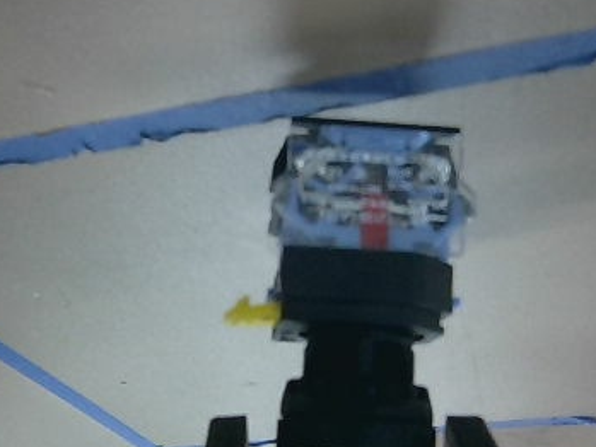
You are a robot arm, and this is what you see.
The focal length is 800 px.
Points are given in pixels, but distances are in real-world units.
The vector from point (545, 137) to point (438, 203) has a length of 54 millimetres.
The vector from point (134, 239) to point (152, 360) has a length of 89 millimetres.
The vector from point (364, 420) to point (420, 17) has a length of 76 millimetres.
